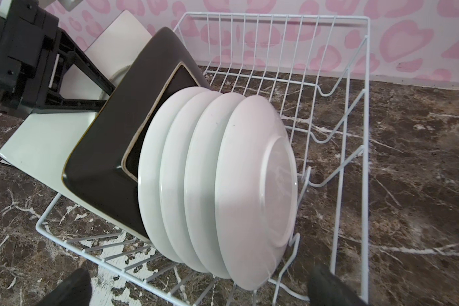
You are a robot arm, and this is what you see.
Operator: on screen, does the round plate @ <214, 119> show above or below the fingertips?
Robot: above
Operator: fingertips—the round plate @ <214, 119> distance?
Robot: about 144 millimeters
